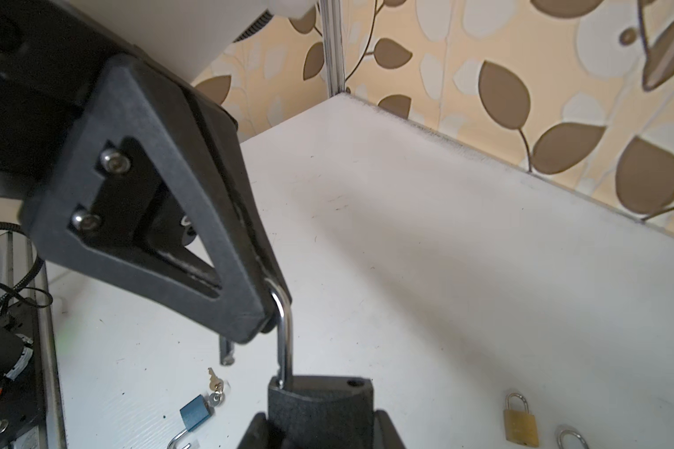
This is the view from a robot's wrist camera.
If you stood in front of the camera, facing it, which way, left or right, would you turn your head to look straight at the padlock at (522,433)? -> left
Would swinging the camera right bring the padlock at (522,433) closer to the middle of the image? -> yes
